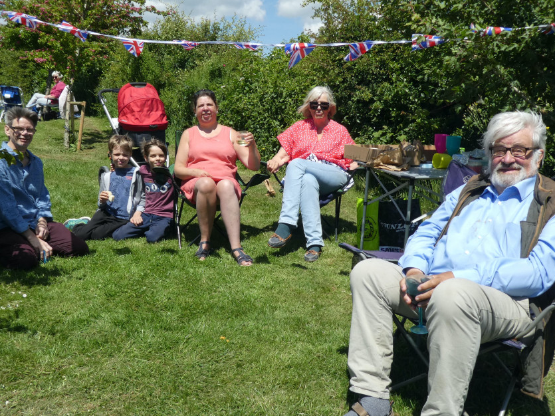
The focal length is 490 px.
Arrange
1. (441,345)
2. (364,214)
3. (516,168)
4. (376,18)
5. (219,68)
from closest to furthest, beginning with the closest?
1. (441,345)
2. (516,168)
3. (364,214)
4. (376,18)
5. (219,68)

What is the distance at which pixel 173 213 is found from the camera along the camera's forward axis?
4.88 m

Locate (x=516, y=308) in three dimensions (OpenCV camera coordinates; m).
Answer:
(1.05, 0.44, 2.16)

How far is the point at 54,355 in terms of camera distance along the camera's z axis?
2680 millimetres

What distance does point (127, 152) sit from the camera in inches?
192

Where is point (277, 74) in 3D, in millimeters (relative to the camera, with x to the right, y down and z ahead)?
(-2, -2304, 8532)

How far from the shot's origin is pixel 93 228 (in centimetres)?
472

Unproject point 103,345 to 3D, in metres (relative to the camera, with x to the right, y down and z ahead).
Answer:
(-1.01, 0.80, 2.81)

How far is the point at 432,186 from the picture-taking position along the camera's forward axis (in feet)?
19.9

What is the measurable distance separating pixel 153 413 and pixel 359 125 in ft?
20.5

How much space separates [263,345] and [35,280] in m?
1.88

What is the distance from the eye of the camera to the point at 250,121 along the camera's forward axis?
27.4 ft

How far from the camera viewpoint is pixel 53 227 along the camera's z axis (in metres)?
4.16

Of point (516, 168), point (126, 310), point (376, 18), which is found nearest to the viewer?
point (516, 168)

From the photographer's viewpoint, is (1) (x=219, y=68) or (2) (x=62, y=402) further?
(1) (x=219, y=68)

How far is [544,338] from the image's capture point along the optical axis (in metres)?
2.16

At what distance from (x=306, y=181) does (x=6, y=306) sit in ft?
8.79

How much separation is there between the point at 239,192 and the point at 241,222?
3.19ft

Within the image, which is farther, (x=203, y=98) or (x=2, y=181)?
(x=203, y=98)

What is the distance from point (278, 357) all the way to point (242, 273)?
4.31 feet

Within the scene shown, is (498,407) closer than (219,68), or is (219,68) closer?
(498,407)

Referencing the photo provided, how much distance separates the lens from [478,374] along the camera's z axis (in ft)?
8.79

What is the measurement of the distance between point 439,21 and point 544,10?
0.62 m
